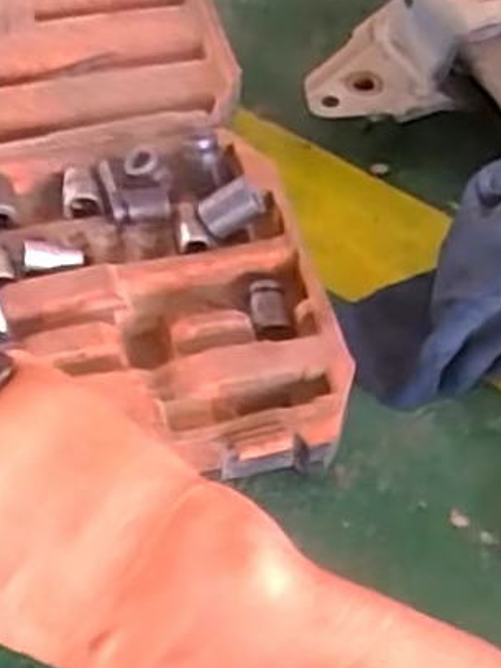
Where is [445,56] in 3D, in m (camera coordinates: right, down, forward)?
(0.154, -0.214, 0.783)

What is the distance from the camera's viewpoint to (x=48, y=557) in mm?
214

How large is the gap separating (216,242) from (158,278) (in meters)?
0.05

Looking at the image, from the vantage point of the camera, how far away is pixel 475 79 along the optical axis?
774 mm

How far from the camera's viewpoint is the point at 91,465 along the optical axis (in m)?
0.21

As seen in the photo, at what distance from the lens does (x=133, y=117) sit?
77.0cm

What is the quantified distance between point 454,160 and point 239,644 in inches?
25.65

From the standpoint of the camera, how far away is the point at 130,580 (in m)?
0.21

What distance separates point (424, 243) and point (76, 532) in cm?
57.8

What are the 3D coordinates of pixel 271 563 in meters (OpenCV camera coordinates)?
(0.004, 0.048, 0.199)

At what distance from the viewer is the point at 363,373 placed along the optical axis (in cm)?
67.1

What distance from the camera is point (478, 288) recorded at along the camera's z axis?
629mm

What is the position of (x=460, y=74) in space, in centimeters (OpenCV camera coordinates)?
(16.9, -20.4, 79.6)

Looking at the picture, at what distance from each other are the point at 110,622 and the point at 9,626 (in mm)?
28

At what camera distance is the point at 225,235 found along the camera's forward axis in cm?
69.9

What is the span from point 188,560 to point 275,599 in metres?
0.02

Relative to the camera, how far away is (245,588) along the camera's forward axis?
0.646 feet
